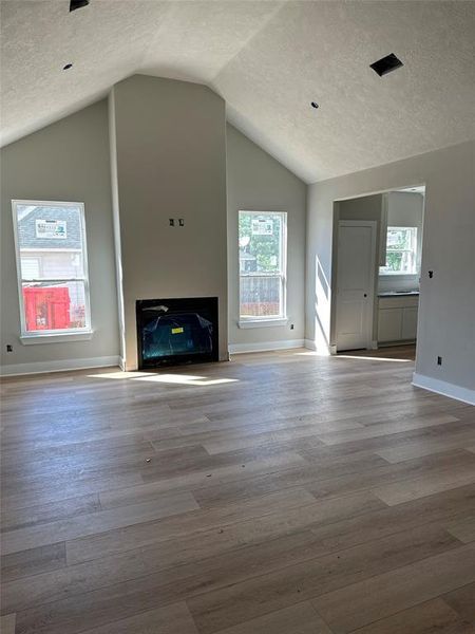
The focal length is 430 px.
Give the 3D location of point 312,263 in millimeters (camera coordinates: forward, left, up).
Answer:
(6852, -1213, 857)

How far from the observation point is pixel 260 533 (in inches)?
89.9

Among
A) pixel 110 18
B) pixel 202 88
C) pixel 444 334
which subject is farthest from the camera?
pixel 202 88

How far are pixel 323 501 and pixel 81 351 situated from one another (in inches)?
166

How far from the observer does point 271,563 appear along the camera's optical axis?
80.7 inches

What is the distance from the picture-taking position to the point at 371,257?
6.77 metres

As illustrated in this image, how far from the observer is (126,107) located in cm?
525

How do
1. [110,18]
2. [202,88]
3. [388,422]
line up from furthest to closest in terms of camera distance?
[202,88], [388,422], [110,18]

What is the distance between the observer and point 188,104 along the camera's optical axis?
5.57 m

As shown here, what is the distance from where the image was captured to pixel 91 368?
5.82 metres

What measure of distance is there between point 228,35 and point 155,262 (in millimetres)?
2697

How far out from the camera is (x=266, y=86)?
4.91 m

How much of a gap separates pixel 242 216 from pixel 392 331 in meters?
3.10

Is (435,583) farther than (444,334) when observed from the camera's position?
No

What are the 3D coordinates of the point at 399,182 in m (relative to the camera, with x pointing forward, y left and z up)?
(5.00, -1.90, 1.58)

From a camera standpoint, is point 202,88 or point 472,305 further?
point 202,88

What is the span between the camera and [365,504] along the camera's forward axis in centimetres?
253

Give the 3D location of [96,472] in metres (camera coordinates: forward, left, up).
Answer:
(2.94, 0.97, -1.07)

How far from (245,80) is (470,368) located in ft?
13.3

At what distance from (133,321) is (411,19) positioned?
4269 millimetres

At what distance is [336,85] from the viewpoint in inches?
167

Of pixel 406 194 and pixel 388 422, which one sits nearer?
pixel 388 422

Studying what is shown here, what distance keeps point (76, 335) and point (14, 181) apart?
81.1 inches
